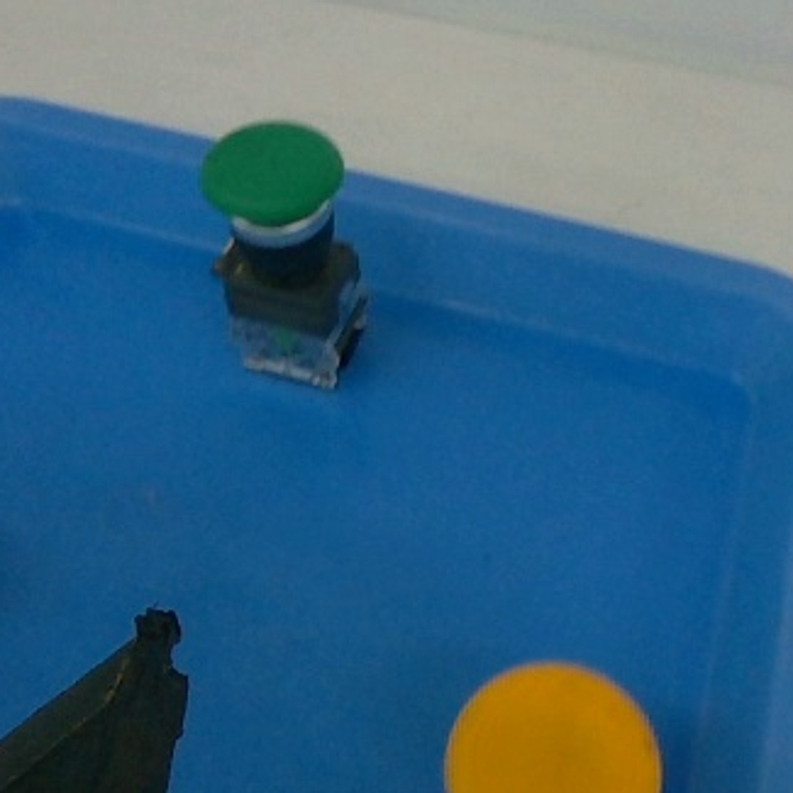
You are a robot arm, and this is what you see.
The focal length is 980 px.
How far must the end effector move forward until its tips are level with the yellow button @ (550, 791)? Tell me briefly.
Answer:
The axial distance from the jaws to the yellow button @ (550, 791) is 4.3 centimetres.
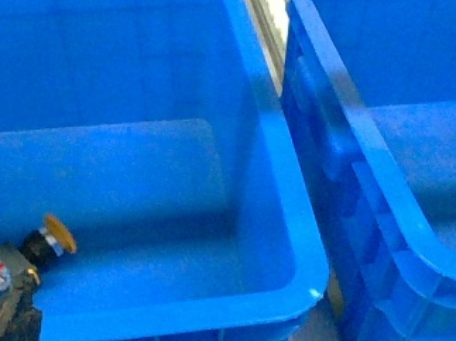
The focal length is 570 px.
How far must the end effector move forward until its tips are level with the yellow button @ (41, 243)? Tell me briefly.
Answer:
The axial distance from the jaws to the yellow button @ (41, 243) is 27.4 centimetres.
